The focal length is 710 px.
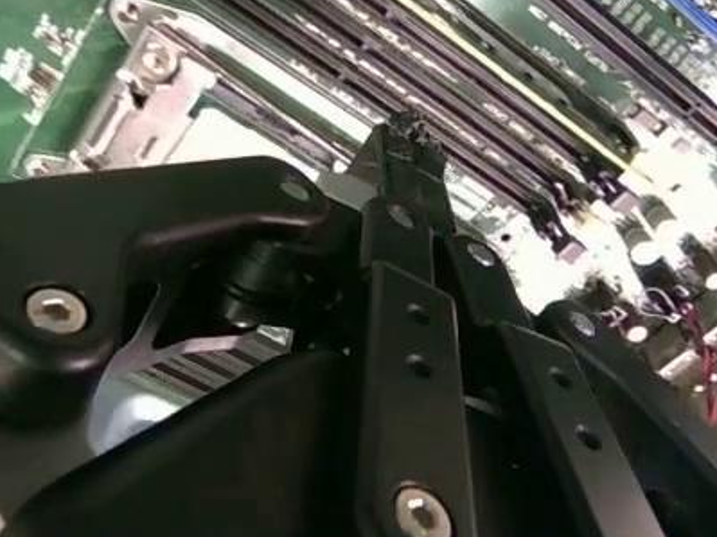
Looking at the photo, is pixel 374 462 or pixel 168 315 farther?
pixel 168 315

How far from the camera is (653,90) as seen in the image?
18.2cm

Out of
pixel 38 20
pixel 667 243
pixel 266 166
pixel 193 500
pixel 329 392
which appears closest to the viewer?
pixel 193 500

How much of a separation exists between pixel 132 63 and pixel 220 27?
0.98 inches

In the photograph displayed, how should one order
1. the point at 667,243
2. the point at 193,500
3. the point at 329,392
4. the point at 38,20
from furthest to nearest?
1. the point at 667,243
2. the point at 38,20
3. the point at 329,392
4. the point at 193,500

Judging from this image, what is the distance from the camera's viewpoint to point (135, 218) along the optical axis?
9.0cm

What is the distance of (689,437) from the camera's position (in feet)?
0.334

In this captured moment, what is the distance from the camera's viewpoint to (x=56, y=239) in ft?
0.264

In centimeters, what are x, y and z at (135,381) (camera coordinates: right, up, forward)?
(-7.9, -4.0, 25.5)

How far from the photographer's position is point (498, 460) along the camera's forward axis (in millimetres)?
88

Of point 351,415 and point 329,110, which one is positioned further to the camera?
point 329,110

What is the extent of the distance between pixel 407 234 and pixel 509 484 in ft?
0.151

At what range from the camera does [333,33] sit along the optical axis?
0.178m

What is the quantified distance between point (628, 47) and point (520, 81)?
0.028 metres

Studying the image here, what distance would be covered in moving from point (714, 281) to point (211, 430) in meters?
0.188

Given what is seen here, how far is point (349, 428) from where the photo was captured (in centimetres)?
7.7

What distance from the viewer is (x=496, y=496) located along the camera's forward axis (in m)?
0.082

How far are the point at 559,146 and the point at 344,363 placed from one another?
12.8 centimetres

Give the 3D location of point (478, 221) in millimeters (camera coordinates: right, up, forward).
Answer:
(36, 14, 216)

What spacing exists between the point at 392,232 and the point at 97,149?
0.366 feet

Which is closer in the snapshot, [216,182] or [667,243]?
[216,182]

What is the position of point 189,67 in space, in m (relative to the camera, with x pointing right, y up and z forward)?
(-0.043, 0.052, 0.178)

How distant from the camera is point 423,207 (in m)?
0.133
